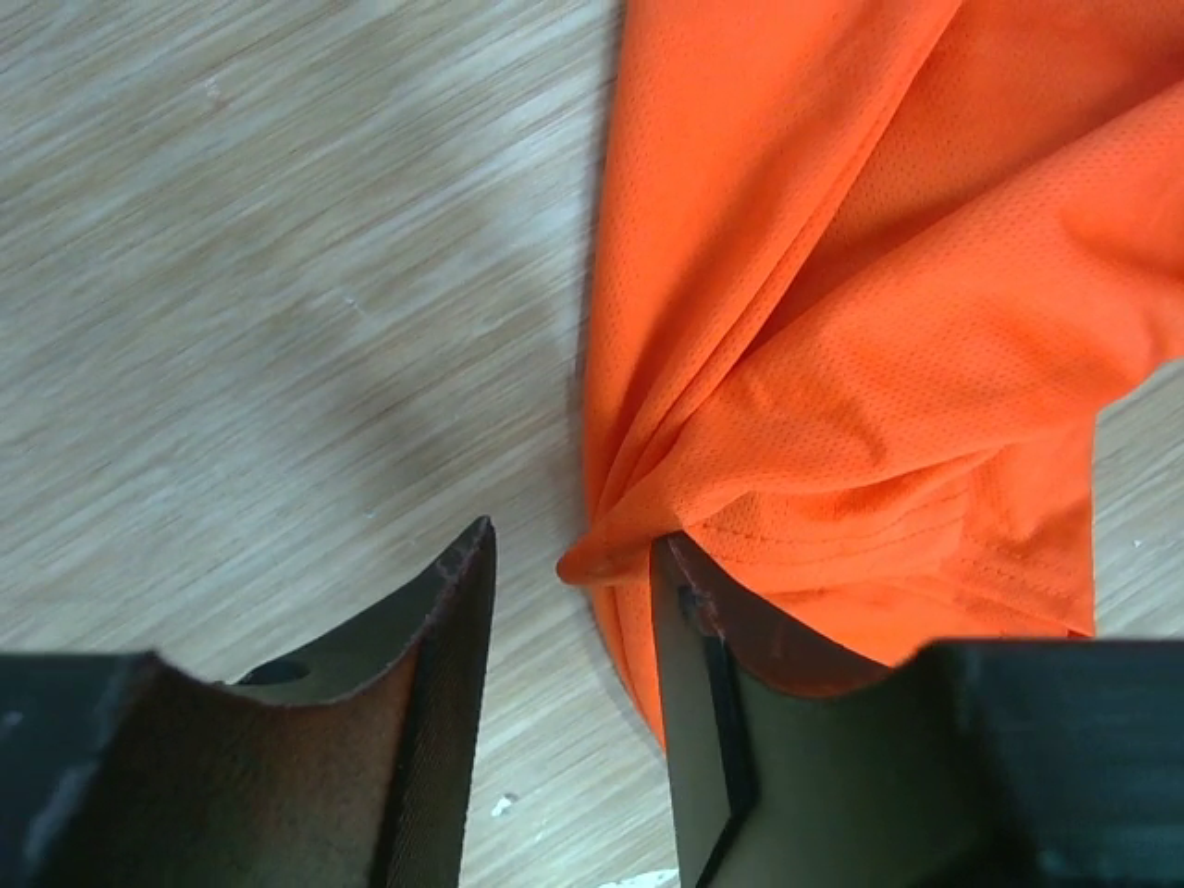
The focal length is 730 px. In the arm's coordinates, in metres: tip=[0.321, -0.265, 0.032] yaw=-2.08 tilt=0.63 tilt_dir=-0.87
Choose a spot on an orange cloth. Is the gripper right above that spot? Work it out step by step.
Orange cloth: pixel (890, 259)
Spot straight below the gripper: (577, 536)
Error right in the picture ~ 0.058 m
Error up in the picture ~ 0.055 m
Picture right, in the arm's axes = (cos(yaw), sin(yaw)) = (cos(-2.08), sin(-2.08)) = (-0.487, -0.873)
Picture up, in the arm's axes = (-sin(yaw), cos(yaw)) = (0.873, -0.487)
Move = error right * picture right + error up * picture up = 0.058 * (-0.487, -0.873) + 0.055 * (0.873, -0.487) = (0.020, -0.077) m
New position = tip + move = (0.321, -0.265) + (0.020, -0.077) = (0.341, -0.342) m
Distance to move = sqrt(0.020**2 + (-0.077)**2) = 0.080 m
Lined up (within 0.02 m)? 0.080 >= 0.02, so no
